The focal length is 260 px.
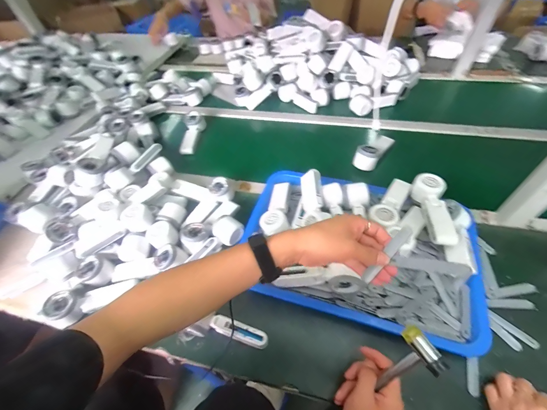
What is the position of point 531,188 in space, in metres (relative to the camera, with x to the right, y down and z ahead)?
(0.507, -0.032, 0.506)

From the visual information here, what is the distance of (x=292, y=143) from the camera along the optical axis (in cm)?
140.3

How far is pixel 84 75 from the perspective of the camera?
121.6 cm

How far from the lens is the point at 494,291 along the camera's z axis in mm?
497

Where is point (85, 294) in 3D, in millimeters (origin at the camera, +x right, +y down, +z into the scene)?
(-405, 193, 553)

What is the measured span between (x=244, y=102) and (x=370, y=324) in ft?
2.918

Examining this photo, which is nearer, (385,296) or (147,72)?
(385,296)

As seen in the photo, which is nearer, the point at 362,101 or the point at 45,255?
the point at 45,255

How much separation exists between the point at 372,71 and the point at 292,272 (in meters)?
0.838

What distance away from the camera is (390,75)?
959mm

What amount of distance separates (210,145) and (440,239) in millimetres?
949

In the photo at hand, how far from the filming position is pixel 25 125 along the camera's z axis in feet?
3.789

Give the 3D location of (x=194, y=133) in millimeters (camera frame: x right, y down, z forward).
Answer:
(-289, -262, 940)

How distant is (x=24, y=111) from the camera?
113.4 cm

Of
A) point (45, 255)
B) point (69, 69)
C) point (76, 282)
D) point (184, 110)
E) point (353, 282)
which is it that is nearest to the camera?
point (353, 282)

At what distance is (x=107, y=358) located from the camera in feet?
0.950

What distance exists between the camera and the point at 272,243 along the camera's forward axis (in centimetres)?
33.8

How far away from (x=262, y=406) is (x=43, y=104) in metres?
1.497

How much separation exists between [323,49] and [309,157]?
631 millimetres

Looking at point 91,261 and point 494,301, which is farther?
point 91,261

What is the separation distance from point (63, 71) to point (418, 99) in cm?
173.2

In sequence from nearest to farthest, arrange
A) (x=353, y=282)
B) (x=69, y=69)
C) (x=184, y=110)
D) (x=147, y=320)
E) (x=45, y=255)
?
(x=147, y=320) < (x=353, y=282) < (x=45, y=255) < (x=184, y=110) < (x=69, y=69)

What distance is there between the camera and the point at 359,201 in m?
0.577
